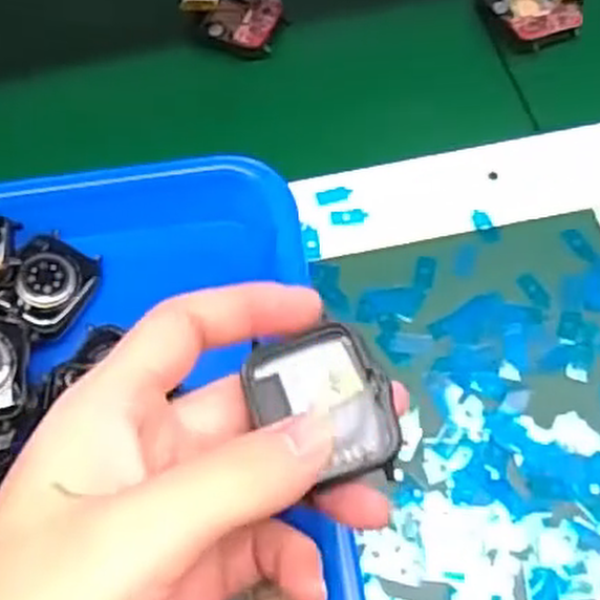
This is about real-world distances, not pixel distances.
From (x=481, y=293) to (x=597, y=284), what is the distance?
47 mm

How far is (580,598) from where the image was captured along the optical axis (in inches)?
12.43

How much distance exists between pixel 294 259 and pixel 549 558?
0.463ft

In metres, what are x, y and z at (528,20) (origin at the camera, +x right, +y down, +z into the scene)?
(0.110, -0.136, 0.413)

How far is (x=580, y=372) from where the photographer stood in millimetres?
348

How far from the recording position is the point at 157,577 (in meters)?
0.180

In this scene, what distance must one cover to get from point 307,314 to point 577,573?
5.79 inches

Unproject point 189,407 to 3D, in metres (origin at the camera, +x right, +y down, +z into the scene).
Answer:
(-0.033, 0.031, 0.245)

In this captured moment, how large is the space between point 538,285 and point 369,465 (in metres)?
0.156

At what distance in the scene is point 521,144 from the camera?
1.291ft

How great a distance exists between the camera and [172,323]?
0.779 ft

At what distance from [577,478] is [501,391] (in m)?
0.040

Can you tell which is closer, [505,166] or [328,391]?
[328,391]

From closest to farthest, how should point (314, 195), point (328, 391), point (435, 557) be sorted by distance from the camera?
point (328, 391), point (435, 557), point (314, 195)

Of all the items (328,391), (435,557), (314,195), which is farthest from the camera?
(314,195)

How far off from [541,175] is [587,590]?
0.169 metres

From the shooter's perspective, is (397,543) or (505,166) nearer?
(397,543)

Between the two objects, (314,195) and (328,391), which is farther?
(314,195)

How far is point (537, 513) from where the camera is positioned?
0.327m

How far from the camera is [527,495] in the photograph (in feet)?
1.080

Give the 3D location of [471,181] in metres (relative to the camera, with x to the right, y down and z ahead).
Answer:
(0.075, -0.054, 0.384)

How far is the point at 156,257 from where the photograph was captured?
0.358 metres

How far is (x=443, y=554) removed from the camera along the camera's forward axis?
319 millimetres
